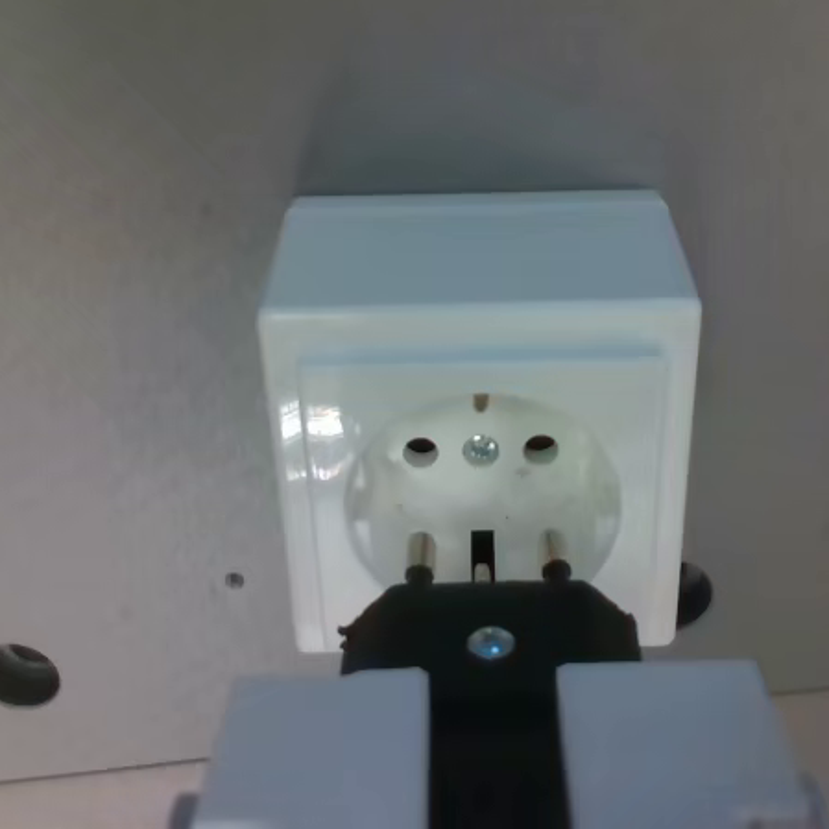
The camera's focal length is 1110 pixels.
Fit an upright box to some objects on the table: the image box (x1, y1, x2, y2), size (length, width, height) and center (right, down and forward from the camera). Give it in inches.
1. white power socket: [258, 190, 700, 652]; [2.3, 2.3, 2.1]; [0.4, -0.1, 7.0] in

